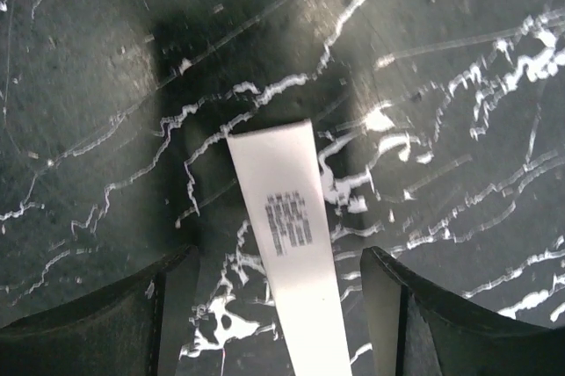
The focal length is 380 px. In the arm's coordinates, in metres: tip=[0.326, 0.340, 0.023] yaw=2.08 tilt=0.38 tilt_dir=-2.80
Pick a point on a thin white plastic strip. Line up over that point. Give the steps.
Thin white plastic strip: pixel (274, 155)
Spot straight below the gripper: (277, 245)
Error right in the picture: about 0.000 m
Error up in the picture: about 0.039 m
Picture right, in the arm's axes = (cos(yaw), sin(yaw)) = (cos(2.08), sin(2.08)) = (-0.487, 0.873)
Picture up, in the arm's axes = (-sin(yaw), cos(yaw)) = (-0.873, -0.487)
Move = error right * picture right + error up * picture up = 0.000 * (-0.487, 0.873) + 0.039 * (-0.873, -0.487) = (-0.034, -0.019) m
New position = tip + move = (0.326, 0.340) + (-0.034, -0.019) = (0.292, 0.321) m
Length of the move = sqrt((-0.034)^2 + (-0.019)^2) = 0.039 m
Lined up before the move (within 0.02 m)? 0.039 >= 0.02, so no
